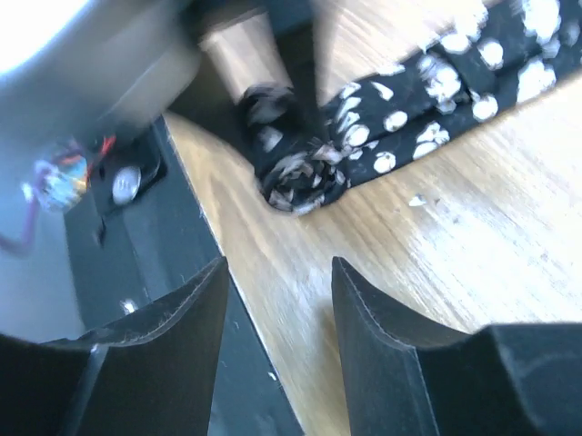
Query: What distance is the spot at pixel column 527, row 263 from the camera at? I need it in centimeters. Digits only.
Result: 15.9
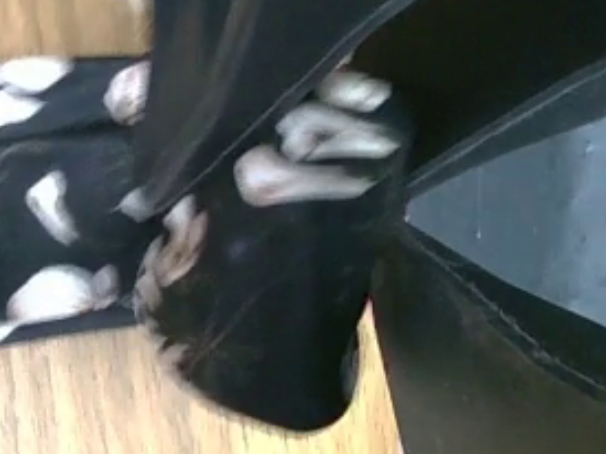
Query: What distance is the spot at pixel column 470, row 159 from the camera at? I need it in centimeters. Digits only.
Result: 12.7
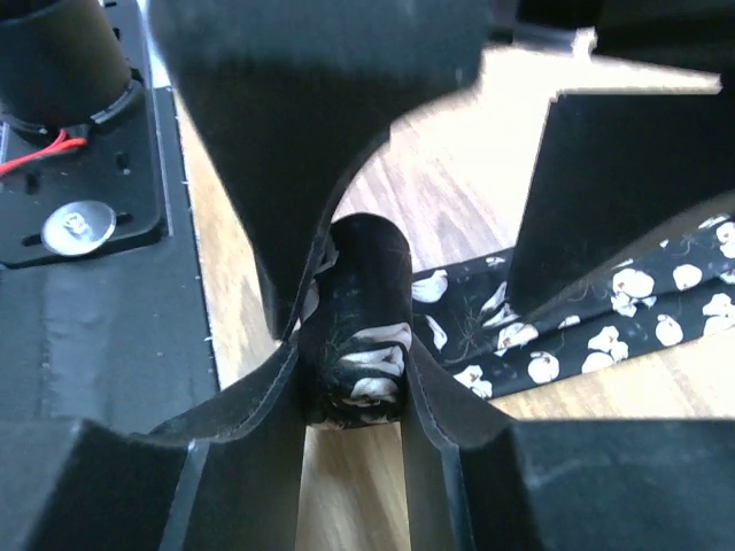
Query: What distance is the spot at pixel column 652, row 18 from the camera at? I need it in centimeters. Digits only.
Result: 7.7
